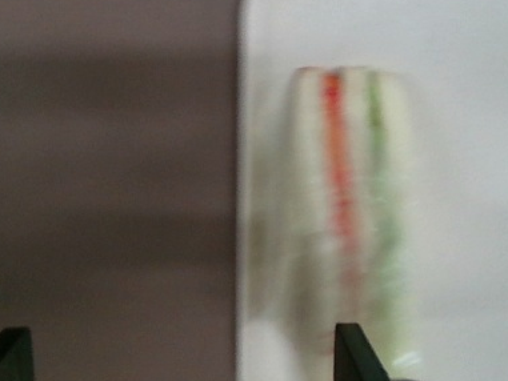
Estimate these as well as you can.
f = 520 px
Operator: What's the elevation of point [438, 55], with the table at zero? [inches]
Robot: 0.0
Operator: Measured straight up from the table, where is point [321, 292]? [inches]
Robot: 0.8
